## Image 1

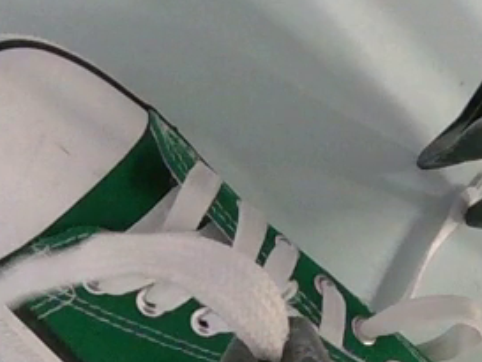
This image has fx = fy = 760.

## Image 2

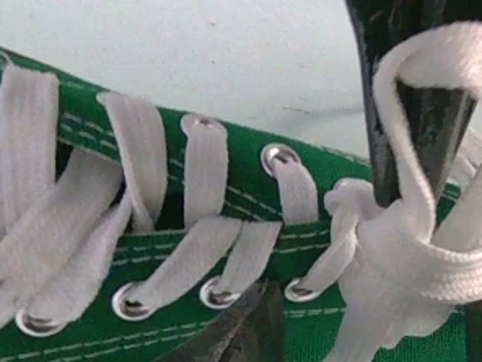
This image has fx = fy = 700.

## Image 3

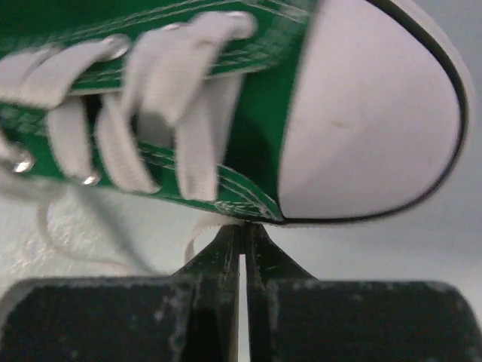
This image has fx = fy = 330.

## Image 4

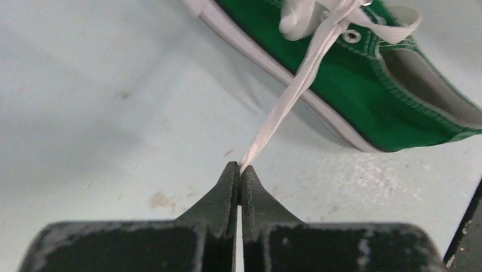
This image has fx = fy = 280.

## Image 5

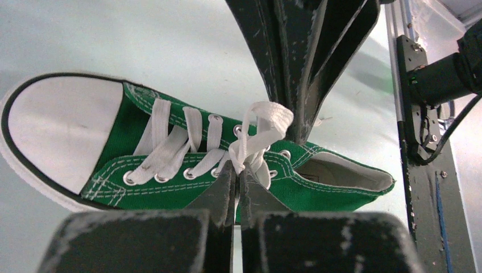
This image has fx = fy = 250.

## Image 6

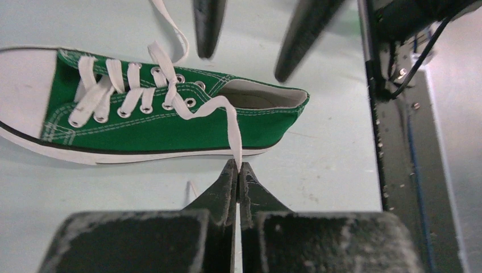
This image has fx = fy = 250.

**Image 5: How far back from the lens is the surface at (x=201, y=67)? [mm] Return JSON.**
{"answer_mm": 231}

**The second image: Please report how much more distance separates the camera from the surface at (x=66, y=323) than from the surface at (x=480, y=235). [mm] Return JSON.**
{"answer_mm": 20}

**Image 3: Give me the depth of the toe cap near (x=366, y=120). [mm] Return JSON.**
{"answer_mm": 125}

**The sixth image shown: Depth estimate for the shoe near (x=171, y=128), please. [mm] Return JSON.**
{"answer_mm": 206}

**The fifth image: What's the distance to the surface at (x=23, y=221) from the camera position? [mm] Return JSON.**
{"answer_mm": 144}

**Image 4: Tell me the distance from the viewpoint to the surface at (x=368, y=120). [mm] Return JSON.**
{"answer_mm": 194}

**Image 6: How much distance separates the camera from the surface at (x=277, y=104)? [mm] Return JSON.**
{"answer_mm": 226}

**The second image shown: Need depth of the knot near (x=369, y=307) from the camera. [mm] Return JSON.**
{"answer_mm": 136}

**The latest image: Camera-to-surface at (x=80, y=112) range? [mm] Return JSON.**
{"answer_mm": 174}

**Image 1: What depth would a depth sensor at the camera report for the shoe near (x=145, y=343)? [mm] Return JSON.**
{"answer_mm": 222}

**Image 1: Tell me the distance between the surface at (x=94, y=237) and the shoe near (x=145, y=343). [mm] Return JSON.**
{"answer_mm": 35}

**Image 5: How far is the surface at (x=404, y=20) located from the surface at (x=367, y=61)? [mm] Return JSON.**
{"answer_mm": 187}

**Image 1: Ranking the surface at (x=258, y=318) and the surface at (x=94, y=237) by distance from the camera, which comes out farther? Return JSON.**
{"answer": "surface at (x=94, y=237)"}

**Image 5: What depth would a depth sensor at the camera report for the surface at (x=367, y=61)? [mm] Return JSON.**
{"answer_mm": 362}

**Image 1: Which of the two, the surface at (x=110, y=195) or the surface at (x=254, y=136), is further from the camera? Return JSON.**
{"answer": "surface at (x=254, y=136)"}

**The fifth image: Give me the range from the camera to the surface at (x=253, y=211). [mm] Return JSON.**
{"answer_mm": 76}

